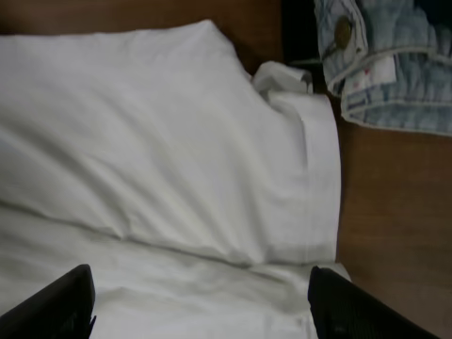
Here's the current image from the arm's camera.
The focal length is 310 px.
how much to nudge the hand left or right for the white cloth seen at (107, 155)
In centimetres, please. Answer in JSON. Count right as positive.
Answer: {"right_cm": -9.5}
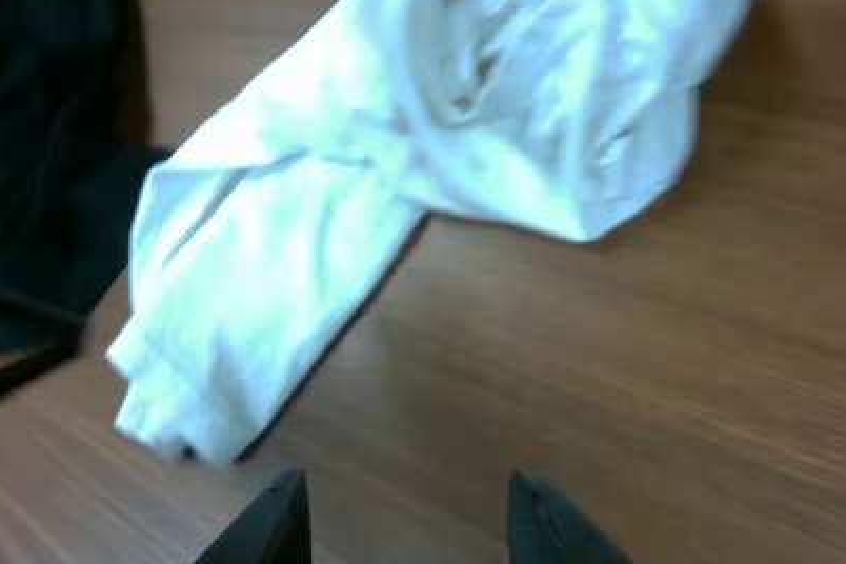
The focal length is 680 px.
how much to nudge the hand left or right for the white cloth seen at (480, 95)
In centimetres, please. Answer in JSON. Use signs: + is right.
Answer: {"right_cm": 2.4}
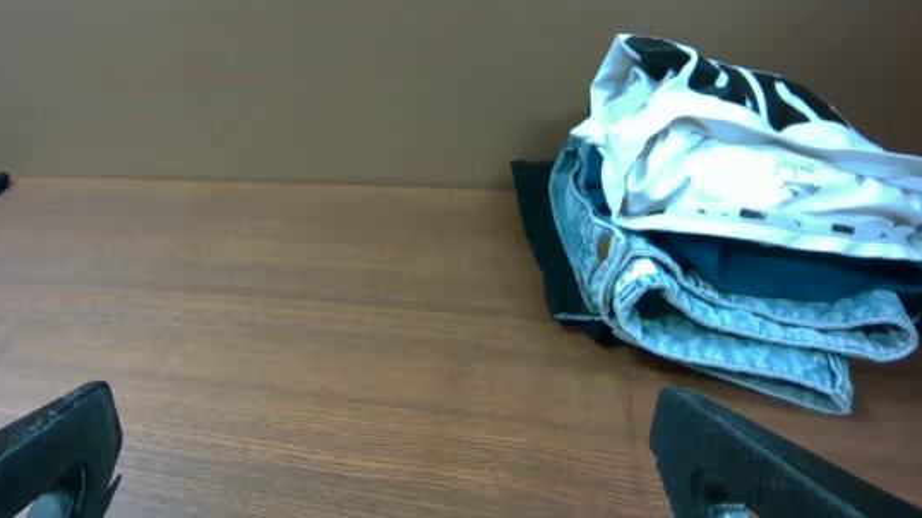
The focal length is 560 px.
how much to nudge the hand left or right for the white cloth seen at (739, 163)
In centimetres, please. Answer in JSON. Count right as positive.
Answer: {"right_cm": 21.3}
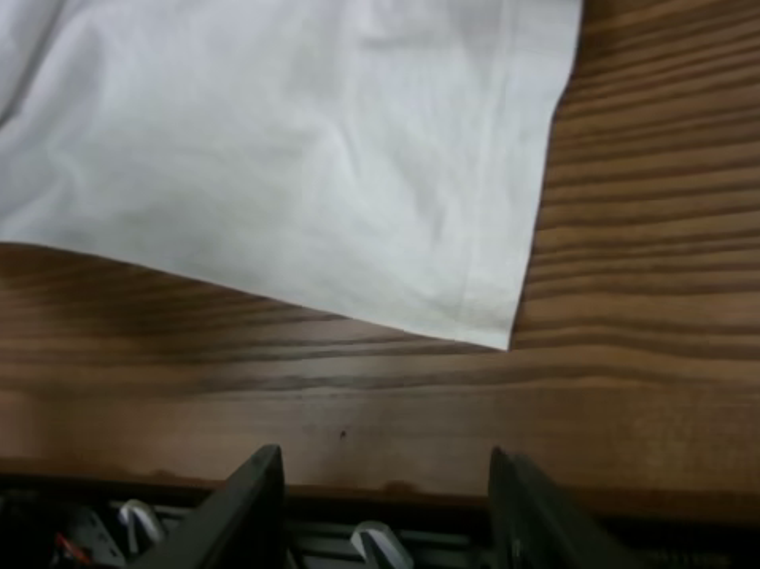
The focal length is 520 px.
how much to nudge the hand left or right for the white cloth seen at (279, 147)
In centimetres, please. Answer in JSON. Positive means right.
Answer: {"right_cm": -5.5}
